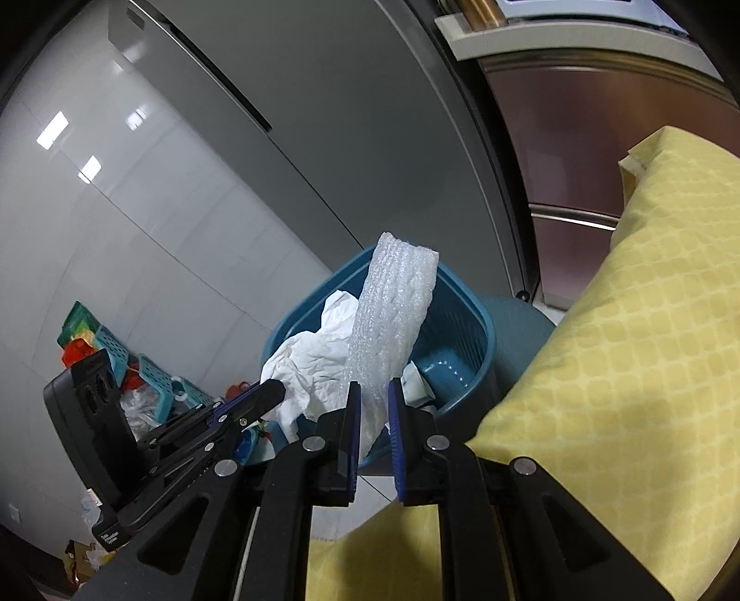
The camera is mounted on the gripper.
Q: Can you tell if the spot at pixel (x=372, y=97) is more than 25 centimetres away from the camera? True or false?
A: true
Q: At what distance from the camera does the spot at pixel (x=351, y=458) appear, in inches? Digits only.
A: 3.1
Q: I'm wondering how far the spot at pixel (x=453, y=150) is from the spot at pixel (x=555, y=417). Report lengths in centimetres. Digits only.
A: 46.2
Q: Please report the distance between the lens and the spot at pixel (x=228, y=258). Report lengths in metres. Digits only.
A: 1.022
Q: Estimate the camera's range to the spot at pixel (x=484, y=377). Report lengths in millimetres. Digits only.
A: 164
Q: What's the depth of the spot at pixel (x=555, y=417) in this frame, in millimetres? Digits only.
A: 82
